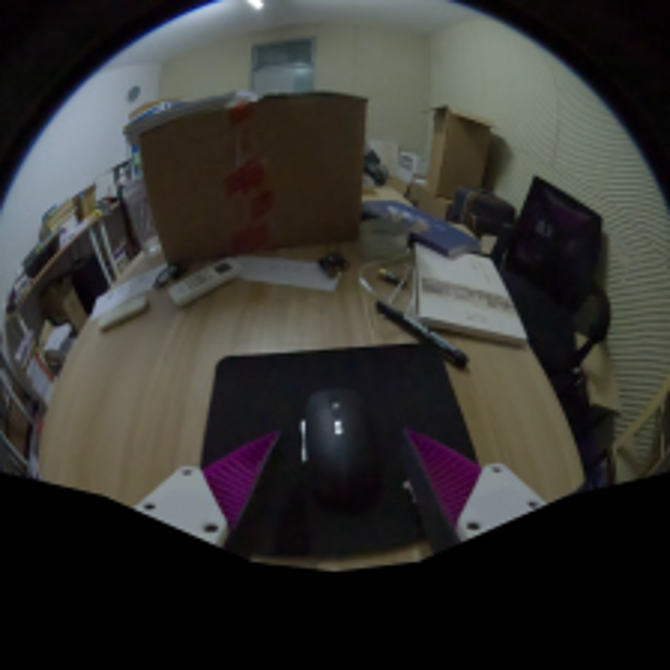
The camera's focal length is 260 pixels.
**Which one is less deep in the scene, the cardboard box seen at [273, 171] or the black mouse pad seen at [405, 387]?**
the black mouse pad

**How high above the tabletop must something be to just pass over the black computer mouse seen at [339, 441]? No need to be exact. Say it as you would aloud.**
five centimetres

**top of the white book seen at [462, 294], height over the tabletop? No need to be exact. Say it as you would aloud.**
two centimetres

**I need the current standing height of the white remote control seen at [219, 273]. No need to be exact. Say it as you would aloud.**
two centimetres

